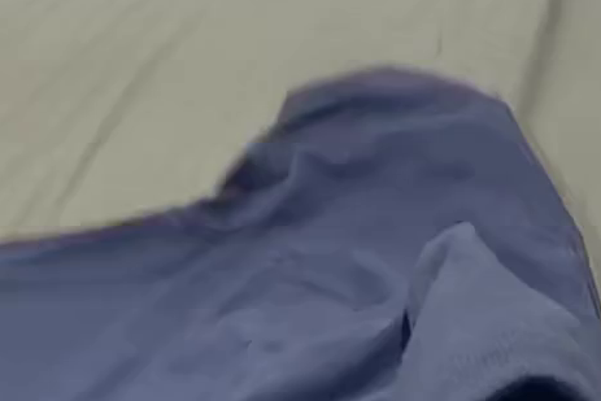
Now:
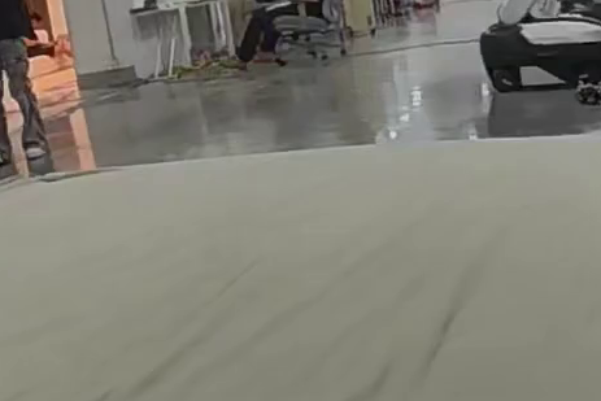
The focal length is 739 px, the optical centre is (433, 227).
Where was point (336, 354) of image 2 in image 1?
[1, 194]
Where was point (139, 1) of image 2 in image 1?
out of view
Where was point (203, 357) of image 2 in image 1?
out of view
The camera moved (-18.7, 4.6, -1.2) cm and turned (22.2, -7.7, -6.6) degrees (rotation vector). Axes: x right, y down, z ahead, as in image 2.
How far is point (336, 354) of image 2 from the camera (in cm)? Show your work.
Same point in image 1: (1, 194)
Lens distortion: too large to triangulate
Estimated depth ≈ 51.1 cm
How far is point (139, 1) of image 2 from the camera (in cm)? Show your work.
Same point in image 1: out of view, so can't triangulate
Estimated depth ≈ 680.8 cm
